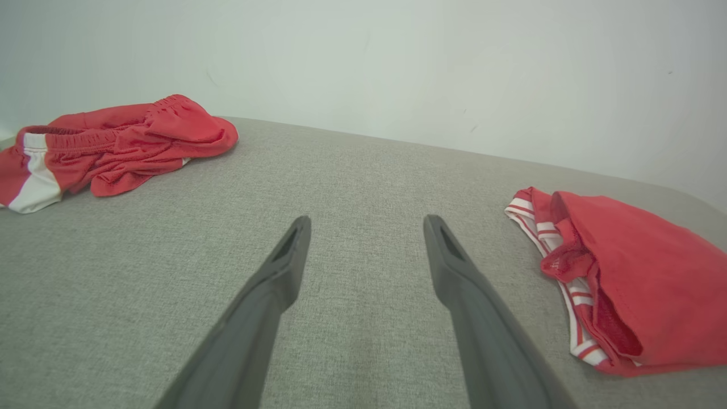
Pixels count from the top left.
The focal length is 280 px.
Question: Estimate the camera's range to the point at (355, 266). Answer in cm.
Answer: Approximately 21.8 centimetres.

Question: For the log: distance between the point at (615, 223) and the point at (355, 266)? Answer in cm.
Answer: Just about 22.8 centimetres.

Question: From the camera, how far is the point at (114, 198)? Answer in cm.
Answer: Around 24.7 centimetres.

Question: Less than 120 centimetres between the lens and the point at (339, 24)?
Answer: Yep

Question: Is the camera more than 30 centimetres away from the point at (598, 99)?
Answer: Yep

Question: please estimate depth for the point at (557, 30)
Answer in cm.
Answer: Somewhere near 50.8 centimetres.

